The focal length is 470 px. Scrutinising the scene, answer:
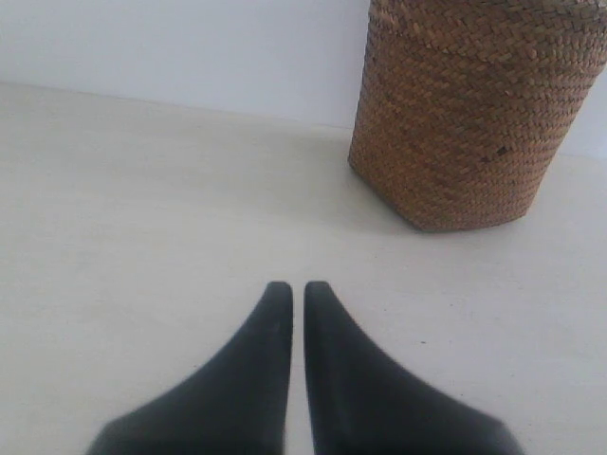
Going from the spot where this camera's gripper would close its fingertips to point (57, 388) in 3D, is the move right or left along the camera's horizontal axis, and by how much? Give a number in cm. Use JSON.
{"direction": "left", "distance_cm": 15.1}

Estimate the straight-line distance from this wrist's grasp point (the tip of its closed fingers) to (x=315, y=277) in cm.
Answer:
29.2

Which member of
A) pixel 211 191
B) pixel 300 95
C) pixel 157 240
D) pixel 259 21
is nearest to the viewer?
pixel 157 240

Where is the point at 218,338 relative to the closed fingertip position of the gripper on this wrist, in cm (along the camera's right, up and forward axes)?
(-6.2, -6.4, 21.9)

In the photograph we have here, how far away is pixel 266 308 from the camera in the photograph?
9.9 cm

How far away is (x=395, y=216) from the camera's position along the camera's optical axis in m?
0.512

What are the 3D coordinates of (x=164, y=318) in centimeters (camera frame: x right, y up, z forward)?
(-10.1, -8.2, 34.7)

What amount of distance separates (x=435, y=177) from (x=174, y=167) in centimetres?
28.4

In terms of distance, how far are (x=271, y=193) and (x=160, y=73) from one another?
0.861ft

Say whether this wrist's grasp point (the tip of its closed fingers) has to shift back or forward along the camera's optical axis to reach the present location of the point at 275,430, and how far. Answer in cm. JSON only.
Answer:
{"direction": "back", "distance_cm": 6.0}

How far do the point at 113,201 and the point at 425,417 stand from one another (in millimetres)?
449

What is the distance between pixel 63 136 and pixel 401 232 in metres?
0.399

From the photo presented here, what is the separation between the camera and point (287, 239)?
449mm

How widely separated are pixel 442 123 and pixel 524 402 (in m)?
0.239

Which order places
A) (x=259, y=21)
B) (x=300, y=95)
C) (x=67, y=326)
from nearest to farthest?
(x=67, y=326), (x=259, y=21), (x=300, y=95)

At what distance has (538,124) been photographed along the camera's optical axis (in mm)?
426

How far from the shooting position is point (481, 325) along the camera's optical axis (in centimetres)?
39.2

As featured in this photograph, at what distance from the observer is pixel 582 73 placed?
0.404m

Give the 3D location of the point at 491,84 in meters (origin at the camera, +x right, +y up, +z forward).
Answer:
(0.162, 0.104, 0.400)

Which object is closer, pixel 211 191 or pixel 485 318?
pixel 485 318

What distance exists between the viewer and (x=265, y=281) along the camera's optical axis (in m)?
0.396

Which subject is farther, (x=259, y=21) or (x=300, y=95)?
(x=300, y=95)

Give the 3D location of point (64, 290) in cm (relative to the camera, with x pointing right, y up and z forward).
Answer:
(-17.8, -6.3, 35.4)

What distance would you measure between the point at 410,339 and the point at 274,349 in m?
0.312

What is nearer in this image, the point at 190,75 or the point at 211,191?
the point at 211,191

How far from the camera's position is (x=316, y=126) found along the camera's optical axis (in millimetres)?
683

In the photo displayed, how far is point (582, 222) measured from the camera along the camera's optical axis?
1.853ft
